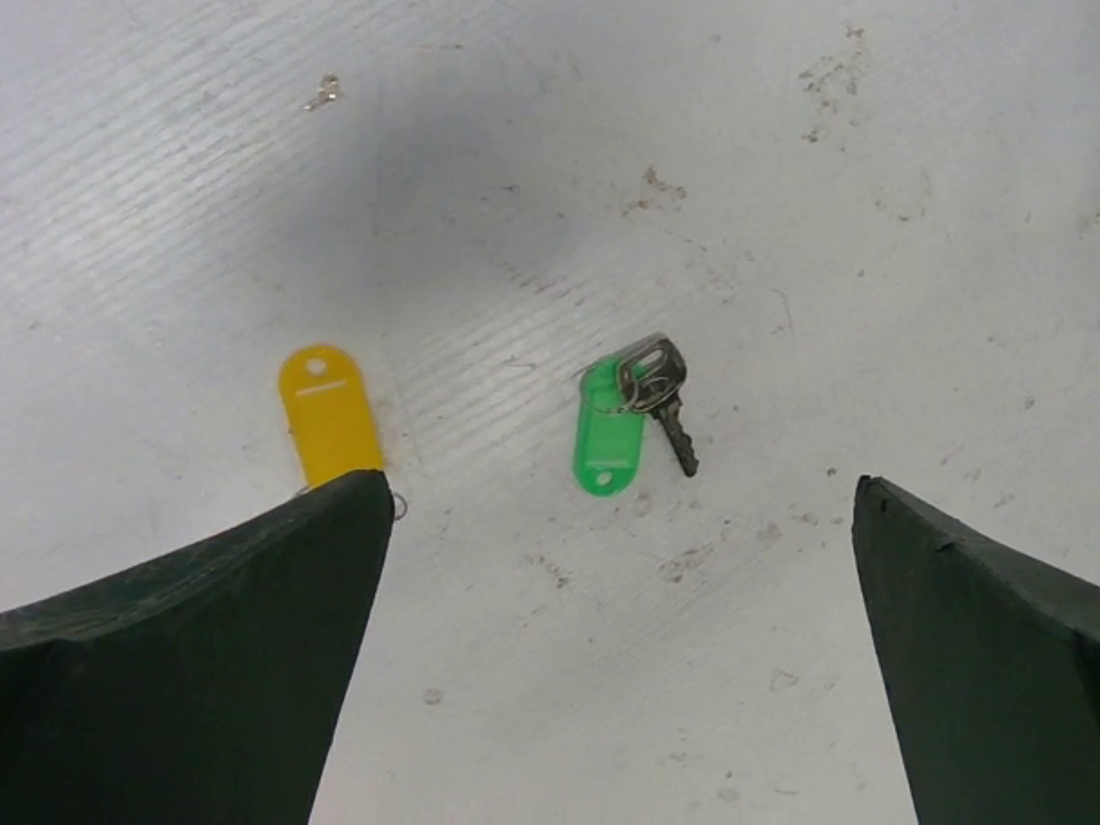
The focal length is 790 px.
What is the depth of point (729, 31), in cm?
23.3
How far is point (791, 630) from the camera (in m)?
0.321
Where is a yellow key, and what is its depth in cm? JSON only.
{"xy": [332, 427], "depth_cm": 22.8}
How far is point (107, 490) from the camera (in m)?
0.217
